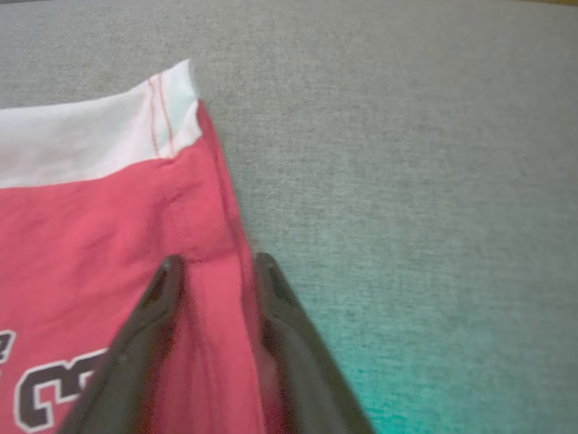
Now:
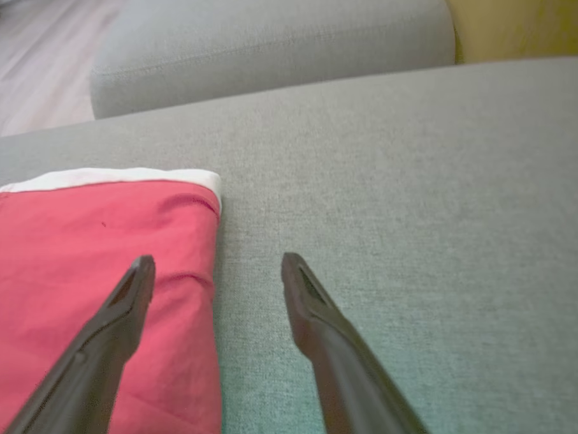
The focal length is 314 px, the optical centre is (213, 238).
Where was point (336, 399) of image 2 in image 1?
on the gripper
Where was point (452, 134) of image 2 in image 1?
[517, 118]
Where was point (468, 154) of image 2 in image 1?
[541, 165]
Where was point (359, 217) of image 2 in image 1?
[338, 290]
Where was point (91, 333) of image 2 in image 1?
on the gripper
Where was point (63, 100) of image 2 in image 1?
out of view
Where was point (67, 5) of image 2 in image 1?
out of view
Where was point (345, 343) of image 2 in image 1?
on the gripper
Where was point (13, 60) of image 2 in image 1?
out of view
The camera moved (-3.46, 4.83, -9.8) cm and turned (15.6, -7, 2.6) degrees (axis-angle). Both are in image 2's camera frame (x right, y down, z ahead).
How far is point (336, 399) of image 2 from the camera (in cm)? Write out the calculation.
Match in image 1: it moves with the camera, so can't triangulate
Depth: about 6.8 cm
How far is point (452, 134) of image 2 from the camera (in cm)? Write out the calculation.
Match in image 1: (517, 118)
Lens distortion: too large to triangulate
Depth: about 20.2 cm
